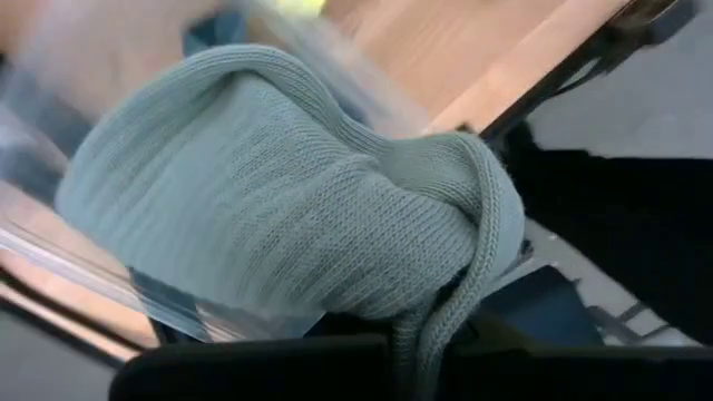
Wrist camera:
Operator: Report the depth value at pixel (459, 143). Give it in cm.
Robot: 8.3
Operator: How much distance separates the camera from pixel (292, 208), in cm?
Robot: 7.5
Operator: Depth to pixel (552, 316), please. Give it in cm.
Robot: 90.8
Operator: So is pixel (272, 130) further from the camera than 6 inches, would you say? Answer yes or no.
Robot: no
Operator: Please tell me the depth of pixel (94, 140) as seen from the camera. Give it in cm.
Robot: 9.0
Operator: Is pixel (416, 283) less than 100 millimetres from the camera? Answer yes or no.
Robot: yes
